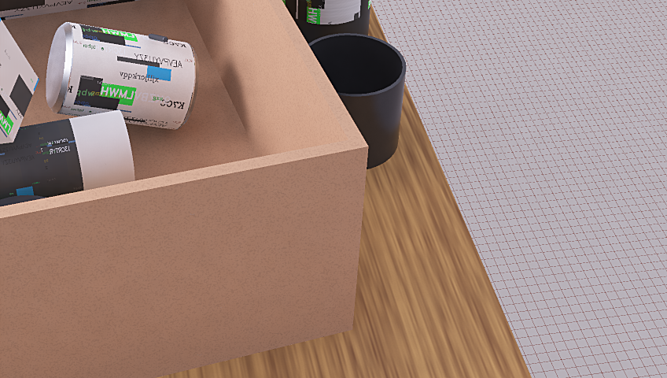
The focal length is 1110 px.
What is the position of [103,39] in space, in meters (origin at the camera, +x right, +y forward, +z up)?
(-0.183, 0.886, 0.119)

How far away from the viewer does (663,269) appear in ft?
6.576

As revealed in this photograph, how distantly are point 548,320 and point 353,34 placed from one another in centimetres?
107.8

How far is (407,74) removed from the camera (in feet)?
7.935

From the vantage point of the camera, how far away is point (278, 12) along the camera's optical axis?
2.609 ft

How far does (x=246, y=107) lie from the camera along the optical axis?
3.081 ft

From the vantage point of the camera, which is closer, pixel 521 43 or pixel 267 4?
pixel 267 4

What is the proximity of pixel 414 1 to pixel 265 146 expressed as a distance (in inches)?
70.95

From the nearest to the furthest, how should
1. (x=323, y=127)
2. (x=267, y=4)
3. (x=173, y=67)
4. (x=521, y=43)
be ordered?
(x=323, y=127), (x=267, y=4), (x=173, y=67), (x=521, y=43)

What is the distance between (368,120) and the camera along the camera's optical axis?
2.945 ft

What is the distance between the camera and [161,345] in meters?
0.739

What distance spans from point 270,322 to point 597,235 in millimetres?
1405

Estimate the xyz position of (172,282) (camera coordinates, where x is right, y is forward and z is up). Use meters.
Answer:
(-0.102, 0.705, -0.059)

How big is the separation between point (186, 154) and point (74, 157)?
0.368ft

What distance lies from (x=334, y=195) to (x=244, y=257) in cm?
7.1

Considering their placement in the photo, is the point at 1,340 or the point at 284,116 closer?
the point at 1,340

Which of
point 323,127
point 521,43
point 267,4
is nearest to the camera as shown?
point 323,127

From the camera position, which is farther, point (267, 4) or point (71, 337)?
point (267, 4)

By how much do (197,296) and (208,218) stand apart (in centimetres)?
6.7

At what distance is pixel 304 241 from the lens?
28.43 inches

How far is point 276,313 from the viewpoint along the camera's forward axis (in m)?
0.759

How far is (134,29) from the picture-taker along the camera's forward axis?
3.500 feet

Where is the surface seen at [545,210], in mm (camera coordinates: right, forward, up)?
(401, 2109, -41)
